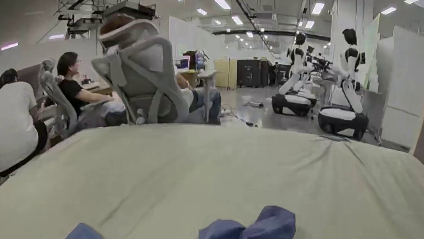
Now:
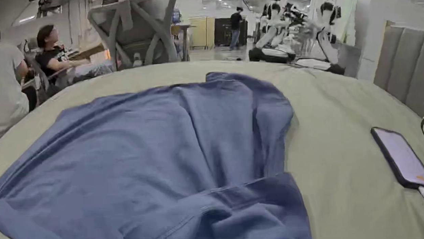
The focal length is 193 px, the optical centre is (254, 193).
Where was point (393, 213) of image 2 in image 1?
out of view
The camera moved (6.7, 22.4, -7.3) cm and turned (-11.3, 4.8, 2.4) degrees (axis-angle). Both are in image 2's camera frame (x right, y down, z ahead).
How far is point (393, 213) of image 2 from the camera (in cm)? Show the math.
In image 1: out of view, so can't triangulate
Depth by eye ≈ 18.3 cm
